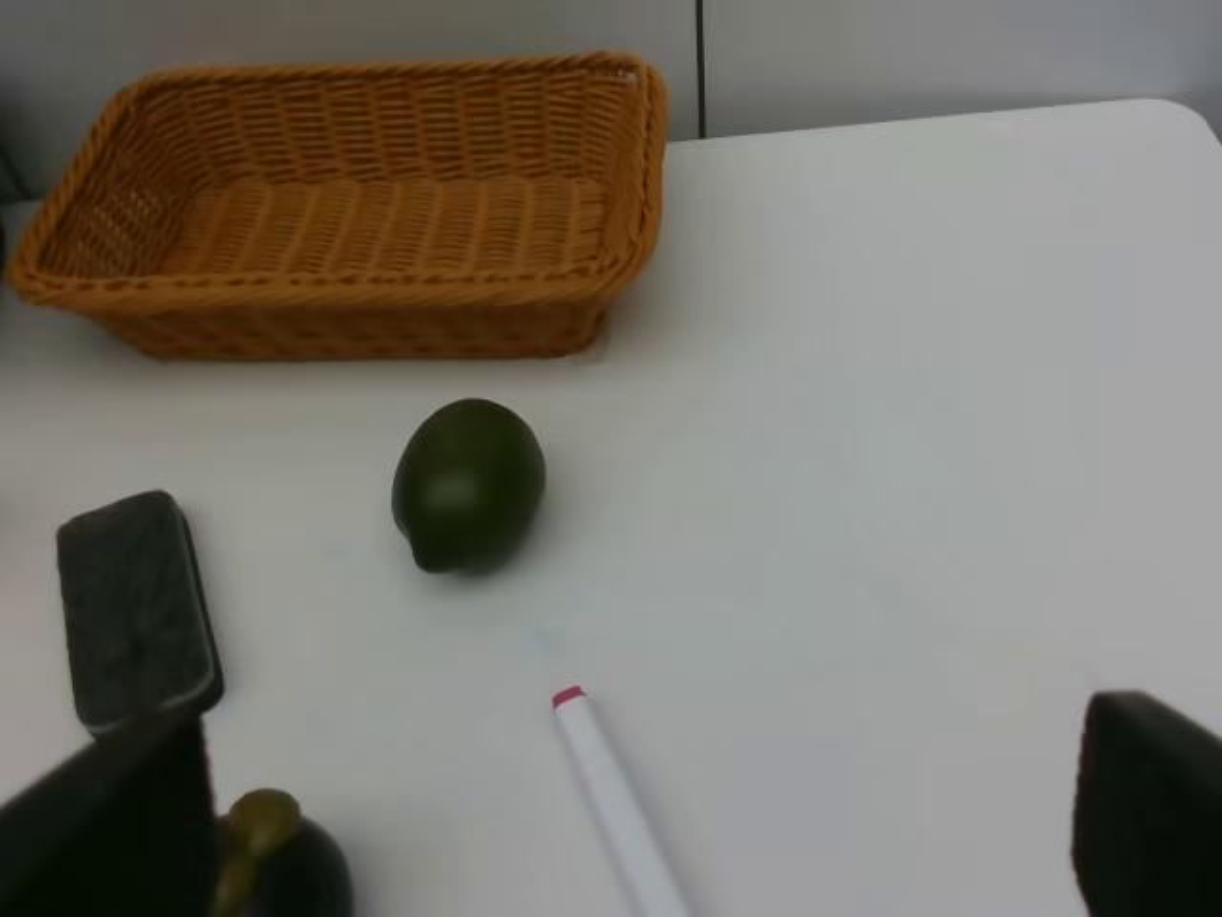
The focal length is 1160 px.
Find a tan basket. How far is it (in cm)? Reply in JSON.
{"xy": [358, 211], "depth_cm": 65.2}
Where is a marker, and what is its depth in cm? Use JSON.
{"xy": [642, 870], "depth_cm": 37.0}
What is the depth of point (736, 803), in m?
0.40
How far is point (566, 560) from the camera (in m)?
0.47
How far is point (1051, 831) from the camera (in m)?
0.39
